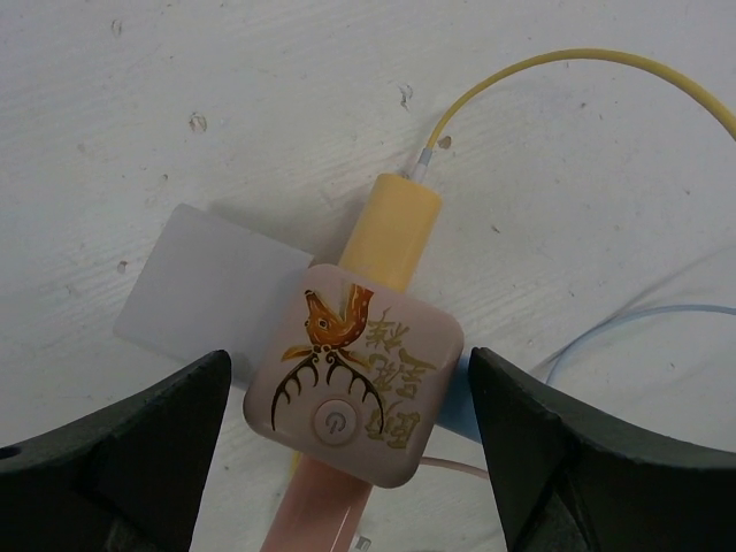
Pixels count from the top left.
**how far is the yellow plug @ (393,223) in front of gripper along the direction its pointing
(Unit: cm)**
4.1 cm from the fingertips.

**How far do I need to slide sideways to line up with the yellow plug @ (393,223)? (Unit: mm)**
It's 15 mm right.

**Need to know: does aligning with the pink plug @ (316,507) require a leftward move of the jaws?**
Yes

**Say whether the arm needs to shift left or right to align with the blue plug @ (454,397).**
Right, I think.

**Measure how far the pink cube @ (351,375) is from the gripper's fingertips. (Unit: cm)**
I'd put it at 1.4 cm.

